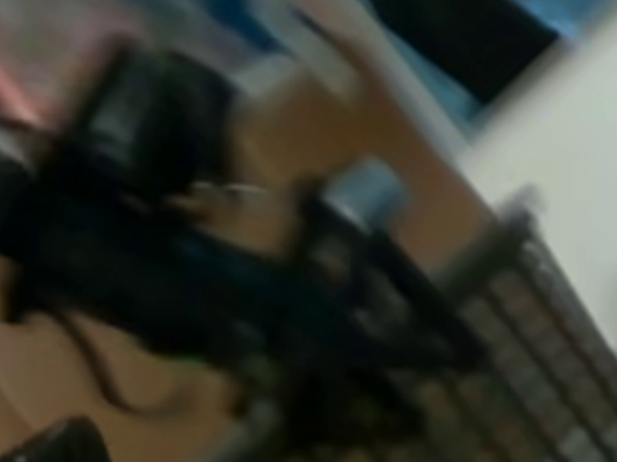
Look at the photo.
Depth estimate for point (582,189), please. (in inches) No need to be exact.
37 in
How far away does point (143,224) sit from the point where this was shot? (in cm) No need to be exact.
39 cm
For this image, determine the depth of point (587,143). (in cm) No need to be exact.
89 cm
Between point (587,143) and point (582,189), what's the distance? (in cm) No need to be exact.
7 cm
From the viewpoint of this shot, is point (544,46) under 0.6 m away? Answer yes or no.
no
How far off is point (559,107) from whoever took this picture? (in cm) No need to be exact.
90 cm
